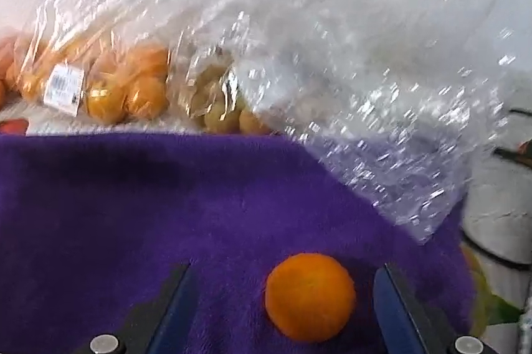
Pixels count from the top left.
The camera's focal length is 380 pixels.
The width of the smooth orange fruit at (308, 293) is 3.9cm.
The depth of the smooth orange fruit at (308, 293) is 15.3cm.
